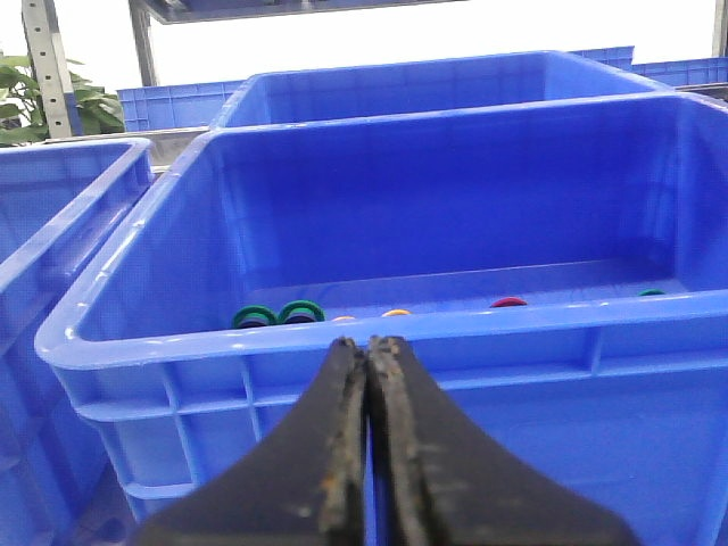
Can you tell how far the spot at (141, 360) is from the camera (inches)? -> 7.9 inches
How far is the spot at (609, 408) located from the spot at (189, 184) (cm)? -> 29.7 centimetres
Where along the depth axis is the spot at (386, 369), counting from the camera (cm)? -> 10.1 centimetres
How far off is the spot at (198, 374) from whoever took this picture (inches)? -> 8.3 inches
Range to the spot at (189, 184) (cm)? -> 39.4 centimetres
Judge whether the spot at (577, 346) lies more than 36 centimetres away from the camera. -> No
